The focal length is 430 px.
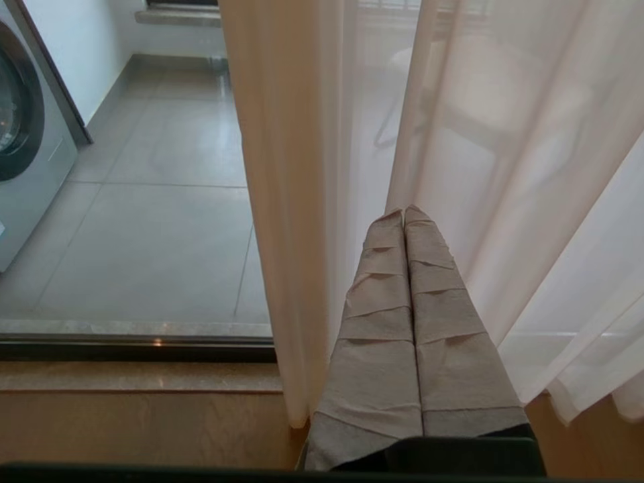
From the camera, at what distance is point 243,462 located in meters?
1.082

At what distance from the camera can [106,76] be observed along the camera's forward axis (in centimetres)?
188.2

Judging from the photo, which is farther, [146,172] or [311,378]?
[146,172]

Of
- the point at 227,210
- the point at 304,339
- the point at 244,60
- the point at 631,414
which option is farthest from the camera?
the point at 227,210

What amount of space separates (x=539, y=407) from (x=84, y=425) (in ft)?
3.945

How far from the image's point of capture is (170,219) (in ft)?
5.161

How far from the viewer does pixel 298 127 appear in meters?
0.441

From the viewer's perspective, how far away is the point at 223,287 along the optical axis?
1401 millimetres

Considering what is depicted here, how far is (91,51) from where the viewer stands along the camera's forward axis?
1776mm

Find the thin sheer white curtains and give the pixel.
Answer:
(539, 167)

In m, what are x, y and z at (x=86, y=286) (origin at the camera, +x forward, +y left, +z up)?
(1.409, 0.714, -0.140)

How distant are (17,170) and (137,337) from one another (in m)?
0.638

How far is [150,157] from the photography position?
1769 millimetres

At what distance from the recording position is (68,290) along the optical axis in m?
1.402

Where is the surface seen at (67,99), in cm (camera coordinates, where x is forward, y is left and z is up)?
(163.8, 89.3, 50.2)

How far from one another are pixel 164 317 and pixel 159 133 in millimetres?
869

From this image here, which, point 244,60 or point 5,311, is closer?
point 244,60

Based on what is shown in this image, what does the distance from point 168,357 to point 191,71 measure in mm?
1446
